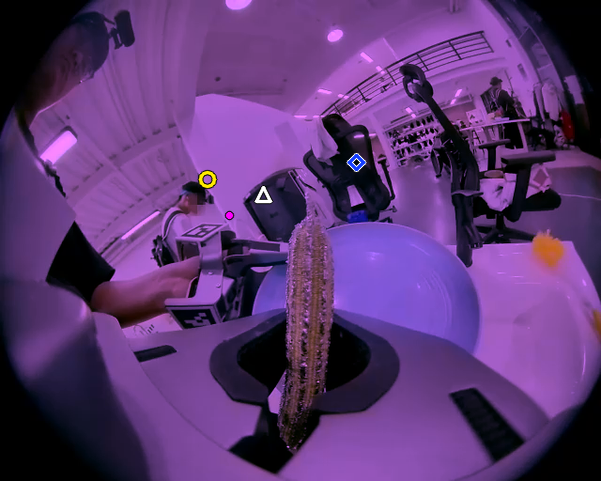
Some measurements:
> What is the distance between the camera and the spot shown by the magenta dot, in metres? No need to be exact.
1.4
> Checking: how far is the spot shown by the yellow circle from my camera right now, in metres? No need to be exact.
1.3
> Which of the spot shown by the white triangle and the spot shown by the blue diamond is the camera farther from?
spot shown by the white triangle
